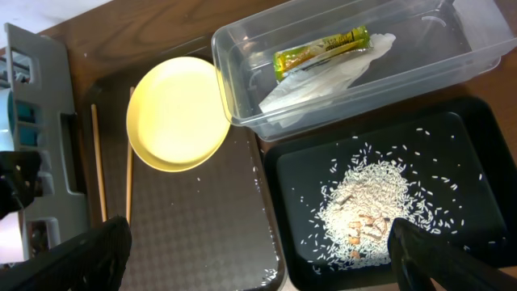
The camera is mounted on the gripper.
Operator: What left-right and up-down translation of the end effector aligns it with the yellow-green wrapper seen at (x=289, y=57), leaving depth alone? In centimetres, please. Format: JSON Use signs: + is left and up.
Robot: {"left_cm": -4.6, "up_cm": 2.8}
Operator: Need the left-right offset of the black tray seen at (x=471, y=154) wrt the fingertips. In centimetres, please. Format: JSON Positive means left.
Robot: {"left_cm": -26.5}
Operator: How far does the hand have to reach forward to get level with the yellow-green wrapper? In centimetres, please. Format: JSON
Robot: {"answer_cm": 32.2}
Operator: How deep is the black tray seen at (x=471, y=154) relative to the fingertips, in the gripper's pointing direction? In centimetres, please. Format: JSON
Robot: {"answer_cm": 21.8}
